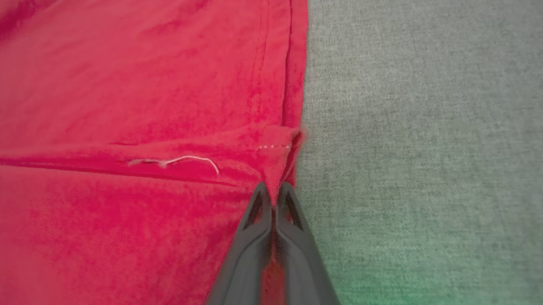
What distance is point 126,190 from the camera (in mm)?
115

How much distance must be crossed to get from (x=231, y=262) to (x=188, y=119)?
0.08 m

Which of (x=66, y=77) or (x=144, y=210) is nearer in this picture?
(x=144, y=210)

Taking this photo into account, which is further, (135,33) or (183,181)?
(135,33)

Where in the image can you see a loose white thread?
(193, 158)

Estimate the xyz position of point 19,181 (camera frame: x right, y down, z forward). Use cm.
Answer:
(-12.5, 1.5, 12.7)

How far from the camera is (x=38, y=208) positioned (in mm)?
120

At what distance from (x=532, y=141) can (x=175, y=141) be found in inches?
5.88

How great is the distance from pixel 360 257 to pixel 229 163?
0.06 metres

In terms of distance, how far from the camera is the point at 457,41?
0.427 ft

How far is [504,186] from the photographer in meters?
0.10

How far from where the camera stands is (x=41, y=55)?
0.17 m

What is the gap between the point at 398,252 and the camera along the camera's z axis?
9.5 centimetres

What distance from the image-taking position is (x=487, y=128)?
10.8 centimetres

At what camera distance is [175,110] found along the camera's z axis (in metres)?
0.13

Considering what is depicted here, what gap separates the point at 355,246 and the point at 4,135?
0.641 feet

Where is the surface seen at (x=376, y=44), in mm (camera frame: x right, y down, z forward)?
(55, -57, 137)

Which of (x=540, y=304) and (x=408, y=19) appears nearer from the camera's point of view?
(x=540, y=304)
